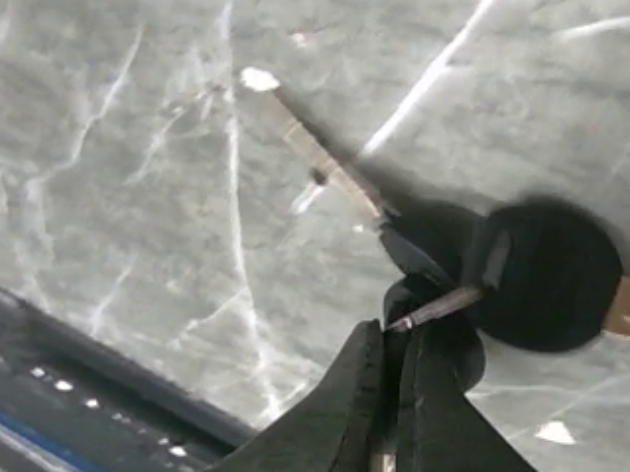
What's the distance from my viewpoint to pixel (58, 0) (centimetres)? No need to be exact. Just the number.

18

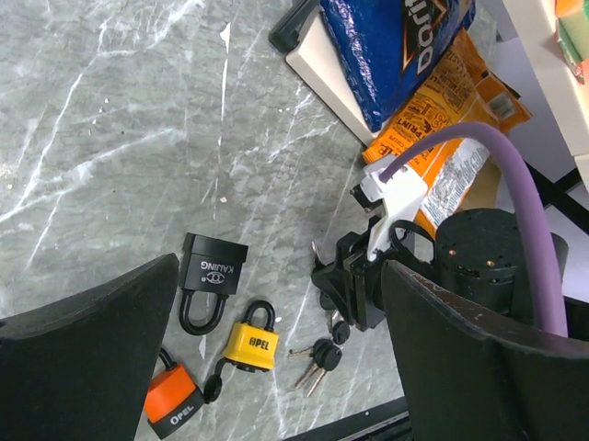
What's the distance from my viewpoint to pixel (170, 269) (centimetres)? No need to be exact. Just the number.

14

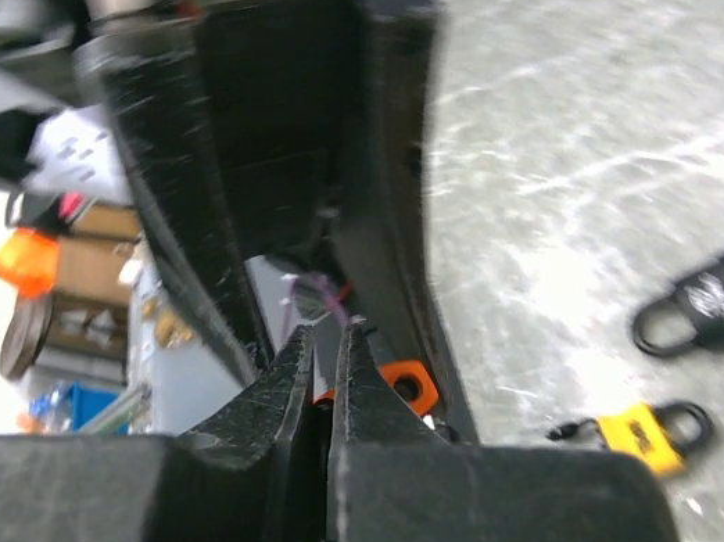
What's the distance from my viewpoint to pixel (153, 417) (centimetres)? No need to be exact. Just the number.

85

